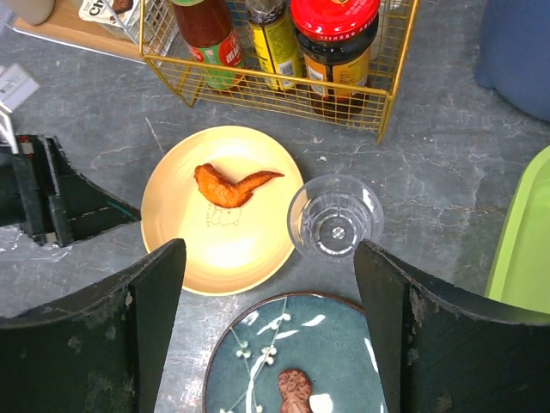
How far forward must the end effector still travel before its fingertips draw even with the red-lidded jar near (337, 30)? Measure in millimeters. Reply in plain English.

The remaining forward travel before the fingers are even with the red-lidded jar near (337, 30) is 168 millimeters.

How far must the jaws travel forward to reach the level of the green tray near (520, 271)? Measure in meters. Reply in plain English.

Only counting the approach direction, the green tray near (520, 271) is forward of the fingertip plane by 0.074 meters.

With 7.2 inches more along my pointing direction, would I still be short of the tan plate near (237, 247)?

no

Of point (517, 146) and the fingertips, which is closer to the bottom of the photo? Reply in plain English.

The fingertips are closer to the bottom edge than point (517, 146).

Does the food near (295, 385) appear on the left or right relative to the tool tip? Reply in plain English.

To grasp the food near (295, 385), the jaws have to slide right.

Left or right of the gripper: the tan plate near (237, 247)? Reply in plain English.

Measured against the claw, the tan plate near (237, 247) lies left.

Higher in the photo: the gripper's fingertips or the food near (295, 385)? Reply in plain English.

In the photo, the gripper's fingertips appear higher than the food near (295, 385).

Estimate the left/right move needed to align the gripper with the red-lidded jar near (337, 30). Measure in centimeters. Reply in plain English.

The side offset from the fingertips to the red-lidded jar near (337, 30) works out to 5.0 centimeters to the right.

